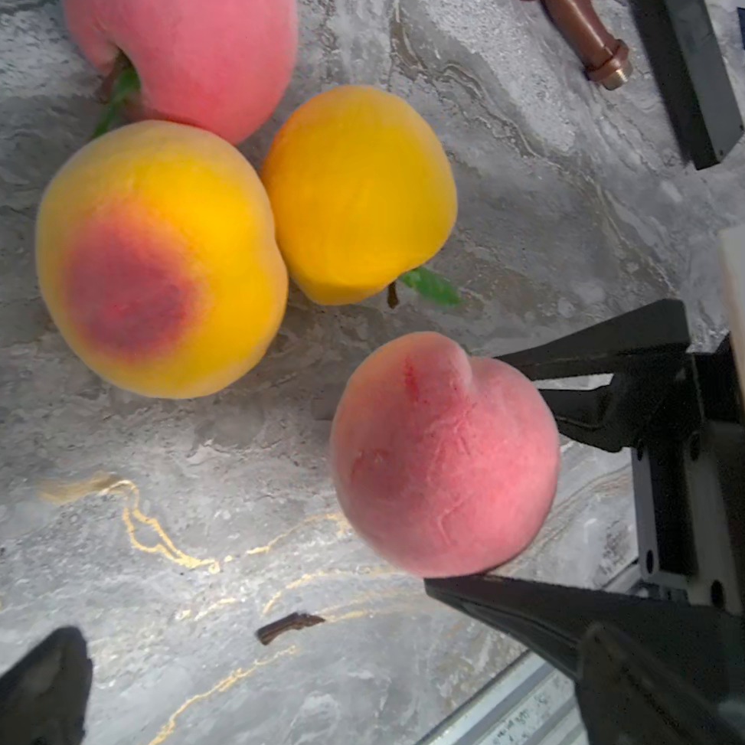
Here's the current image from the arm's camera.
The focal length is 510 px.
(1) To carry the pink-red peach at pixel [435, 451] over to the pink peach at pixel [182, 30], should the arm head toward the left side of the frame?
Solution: yes
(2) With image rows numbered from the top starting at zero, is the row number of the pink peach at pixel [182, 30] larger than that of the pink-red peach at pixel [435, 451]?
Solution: no
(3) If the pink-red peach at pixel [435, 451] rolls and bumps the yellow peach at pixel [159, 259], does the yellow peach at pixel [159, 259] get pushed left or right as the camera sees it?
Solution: left
